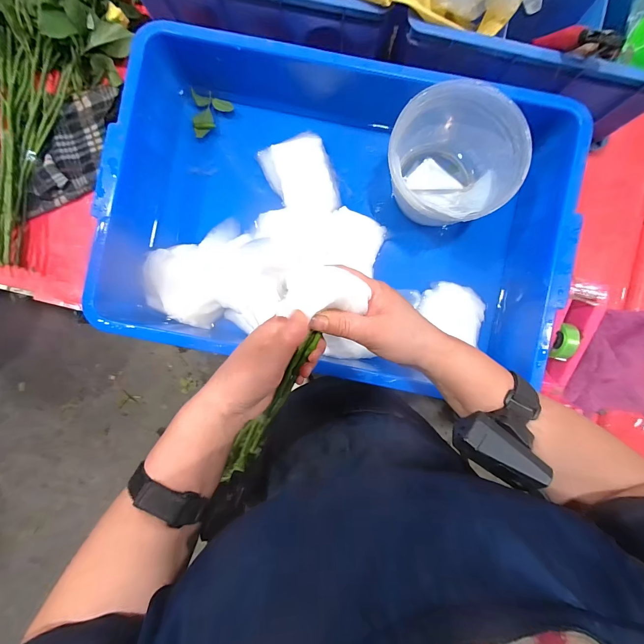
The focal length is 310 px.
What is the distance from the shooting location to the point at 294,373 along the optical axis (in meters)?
0.324

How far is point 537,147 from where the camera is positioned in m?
0.442

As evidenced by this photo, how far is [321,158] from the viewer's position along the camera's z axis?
472mm

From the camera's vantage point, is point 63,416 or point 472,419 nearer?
point 472,419

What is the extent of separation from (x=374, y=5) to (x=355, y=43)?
0.045 metres

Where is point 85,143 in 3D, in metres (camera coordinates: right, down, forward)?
(-0.385, -0.291, 0.506)

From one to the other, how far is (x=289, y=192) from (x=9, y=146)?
43.1 cm

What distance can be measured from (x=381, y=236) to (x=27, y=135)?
569 mm

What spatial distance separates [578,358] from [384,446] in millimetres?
326

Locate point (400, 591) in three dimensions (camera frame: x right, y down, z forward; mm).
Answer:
(36, 124, 143)

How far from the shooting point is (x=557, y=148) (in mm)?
415

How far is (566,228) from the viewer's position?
38.7cm

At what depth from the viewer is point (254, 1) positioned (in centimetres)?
39.3

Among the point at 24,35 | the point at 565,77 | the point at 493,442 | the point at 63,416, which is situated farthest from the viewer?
the point at 63,416

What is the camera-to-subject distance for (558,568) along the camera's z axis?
0.498 ft

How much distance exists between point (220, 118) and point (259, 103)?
0.213ft

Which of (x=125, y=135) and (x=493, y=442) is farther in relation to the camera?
(x=125, y=135)

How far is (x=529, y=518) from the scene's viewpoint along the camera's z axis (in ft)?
0.581

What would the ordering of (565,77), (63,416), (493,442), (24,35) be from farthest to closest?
1. (63,416)
2. (24,35)
3. (565,77)
4. (493,442)

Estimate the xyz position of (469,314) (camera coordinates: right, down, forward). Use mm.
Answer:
(223, -11, 468)

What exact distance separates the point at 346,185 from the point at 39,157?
0.481 meters

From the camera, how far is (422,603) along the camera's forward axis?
0.449ft

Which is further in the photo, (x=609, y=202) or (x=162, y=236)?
(x=609, y=202)
